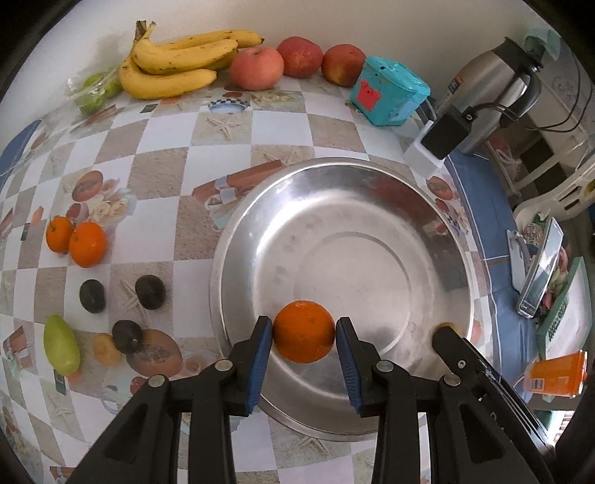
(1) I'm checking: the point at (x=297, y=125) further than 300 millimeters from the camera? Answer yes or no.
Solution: no
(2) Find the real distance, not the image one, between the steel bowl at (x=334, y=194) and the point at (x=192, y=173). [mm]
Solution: roughly 139 millimeters
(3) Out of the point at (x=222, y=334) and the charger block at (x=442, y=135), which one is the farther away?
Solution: Farther: the charger block at (x=442, y=135)
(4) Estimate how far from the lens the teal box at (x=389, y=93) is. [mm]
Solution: About 215 millimeters from the camera.
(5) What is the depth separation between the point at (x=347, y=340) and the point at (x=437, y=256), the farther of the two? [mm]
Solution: The point at (x=437, y=256) is 116 millimeters farther back.
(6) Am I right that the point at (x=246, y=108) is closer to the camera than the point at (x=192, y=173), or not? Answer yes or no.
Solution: no
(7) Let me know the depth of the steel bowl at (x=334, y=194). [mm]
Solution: Roughly 206 millimeters from the viewpoint.
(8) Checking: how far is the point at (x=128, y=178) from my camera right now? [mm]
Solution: 176 millimeters, roughly.
